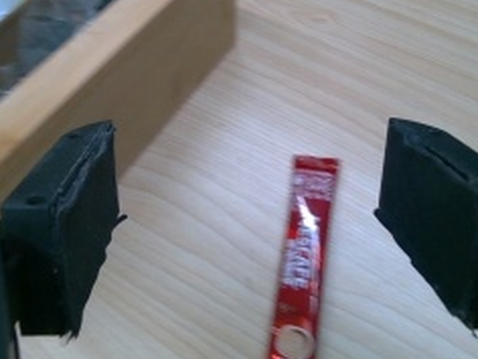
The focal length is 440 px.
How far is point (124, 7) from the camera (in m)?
0.225
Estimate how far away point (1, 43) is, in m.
0.240
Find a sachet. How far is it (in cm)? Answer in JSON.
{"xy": [302, 252], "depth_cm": 22.2}
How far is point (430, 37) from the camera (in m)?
0.322
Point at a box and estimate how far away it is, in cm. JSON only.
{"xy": [90, 82], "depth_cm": 20.0}
